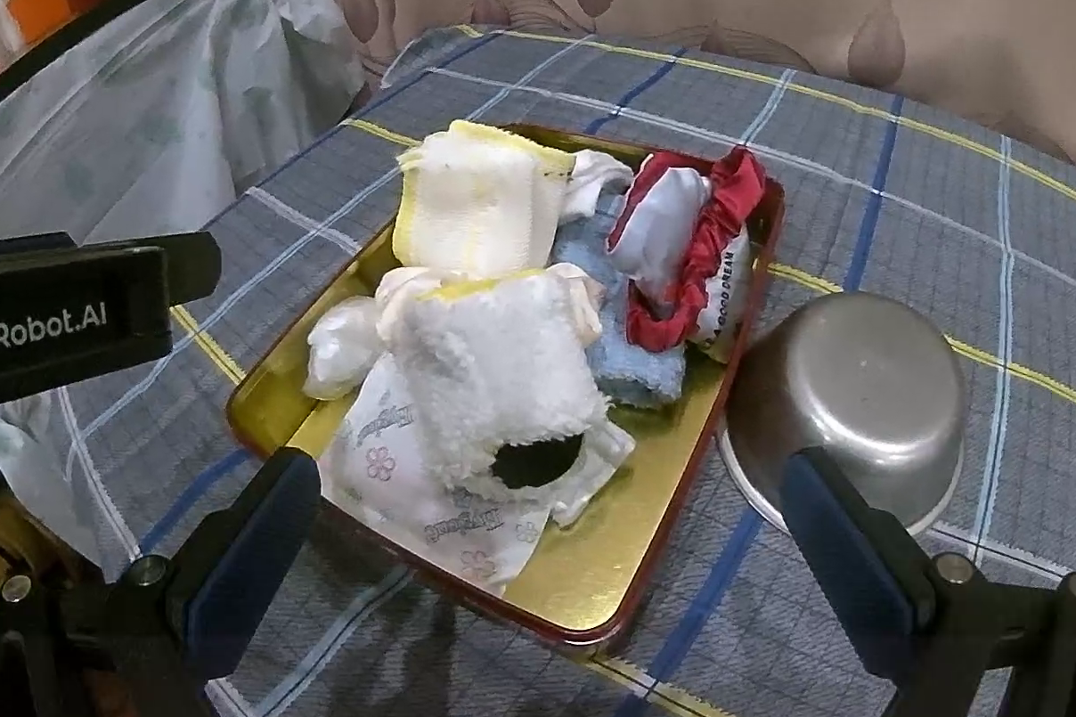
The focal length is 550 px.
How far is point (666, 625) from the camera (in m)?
0.171
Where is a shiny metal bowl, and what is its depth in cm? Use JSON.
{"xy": [857, 378], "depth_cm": 19.0}
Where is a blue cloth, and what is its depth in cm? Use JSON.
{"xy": [639, 378], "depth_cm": 21.6}
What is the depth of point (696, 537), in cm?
19.4
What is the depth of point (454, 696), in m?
0.155
